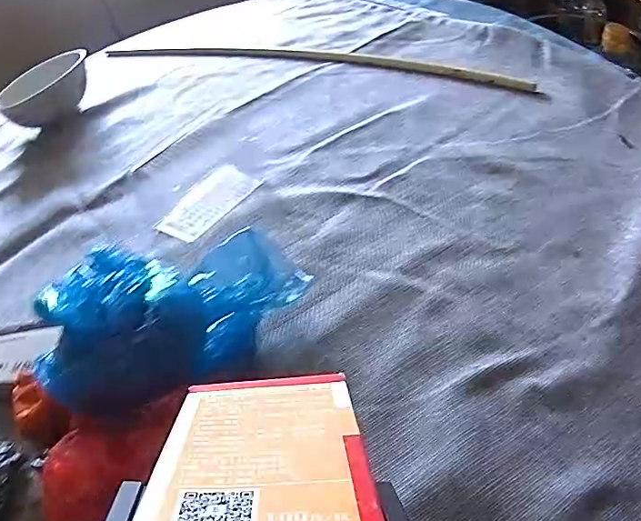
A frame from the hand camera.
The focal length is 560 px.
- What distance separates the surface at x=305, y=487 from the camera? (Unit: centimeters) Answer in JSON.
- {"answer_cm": 10.0}
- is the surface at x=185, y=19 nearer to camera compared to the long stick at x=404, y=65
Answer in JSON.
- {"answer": false}
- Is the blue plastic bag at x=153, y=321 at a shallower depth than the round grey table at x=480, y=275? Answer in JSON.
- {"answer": true}
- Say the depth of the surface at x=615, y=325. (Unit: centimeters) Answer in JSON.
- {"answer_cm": 24.1}
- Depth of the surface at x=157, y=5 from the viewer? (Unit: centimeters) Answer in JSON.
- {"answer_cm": 140.6}
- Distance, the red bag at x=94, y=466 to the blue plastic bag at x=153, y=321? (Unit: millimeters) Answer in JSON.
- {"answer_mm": 62}
